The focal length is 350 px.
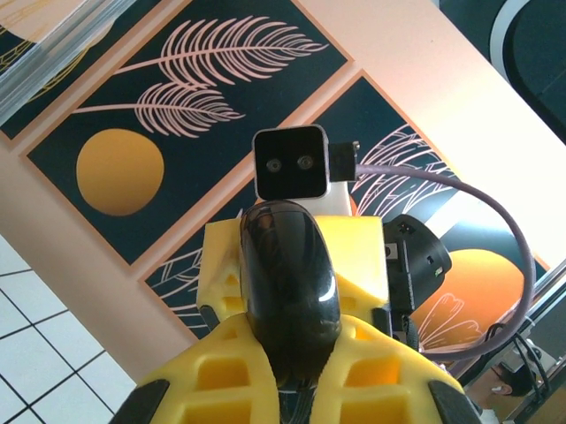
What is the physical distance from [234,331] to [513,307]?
2.665 feet

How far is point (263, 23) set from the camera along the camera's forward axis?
0.71m

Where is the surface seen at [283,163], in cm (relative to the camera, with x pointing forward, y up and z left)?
(20.0, 2.9, -0.1)

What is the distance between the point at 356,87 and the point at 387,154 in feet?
0.49

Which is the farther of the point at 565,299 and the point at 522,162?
the point at 565,299

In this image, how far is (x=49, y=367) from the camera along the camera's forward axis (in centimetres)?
50.7

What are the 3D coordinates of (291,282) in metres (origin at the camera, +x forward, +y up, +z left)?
(0.075, -0.015, -0.002)

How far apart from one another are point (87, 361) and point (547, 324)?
36.21 inches

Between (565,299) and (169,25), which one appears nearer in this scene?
(169,25)

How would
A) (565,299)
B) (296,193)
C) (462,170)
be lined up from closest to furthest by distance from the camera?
(296,193)
(462,170)
(565,299)

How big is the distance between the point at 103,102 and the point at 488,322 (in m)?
0.91

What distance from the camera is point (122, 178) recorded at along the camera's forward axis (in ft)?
2.31

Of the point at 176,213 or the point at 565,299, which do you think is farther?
the point at 565,299

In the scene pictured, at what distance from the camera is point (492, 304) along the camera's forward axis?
27.97 inches

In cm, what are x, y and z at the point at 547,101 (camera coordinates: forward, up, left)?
(180.1, 58.8, -138.7)

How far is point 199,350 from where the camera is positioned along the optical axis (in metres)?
0.07

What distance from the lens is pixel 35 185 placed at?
700mm

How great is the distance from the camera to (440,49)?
0.71 metres

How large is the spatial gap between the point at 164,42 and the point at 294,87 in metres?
0.28

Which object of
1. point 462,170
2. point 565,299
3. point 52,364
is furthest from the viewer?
point 565,299

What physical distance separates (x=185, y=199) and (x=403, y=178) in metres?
0.44

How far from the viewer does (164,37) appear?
70.5cm

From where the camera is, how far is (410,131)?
706 millimetres
